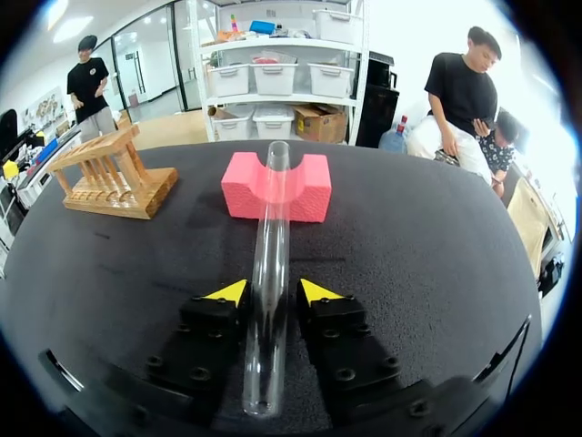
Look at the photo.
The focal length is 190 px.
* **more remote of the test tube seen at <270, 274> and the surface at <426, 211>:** surface at <426, 211>
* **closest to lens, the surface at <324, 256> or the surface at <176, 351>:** surface at <176, 351>
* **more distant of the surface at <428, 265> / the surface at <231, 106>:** surface at <231, 106>
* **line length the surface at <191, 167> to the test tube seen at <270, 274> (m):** 0.18
